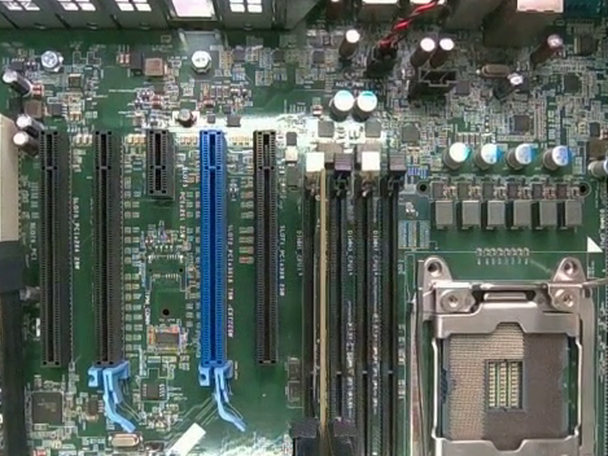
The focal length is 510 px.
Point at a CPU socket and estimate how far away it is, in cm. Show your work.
Location: (508, 346)
Endpoints: (410, 382), (594, 382)
Size in pixels = 594 - 410 = 184 px
Physical size ~ 7.6 cm
Distance from the camera = focal length * physical size / size in pixels = 510 * 7.6 / 184 = 21.1 cm
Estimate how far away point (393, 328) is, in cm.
20.2
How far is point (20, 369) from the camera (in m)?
0.192
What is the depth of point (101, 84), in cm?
20.0
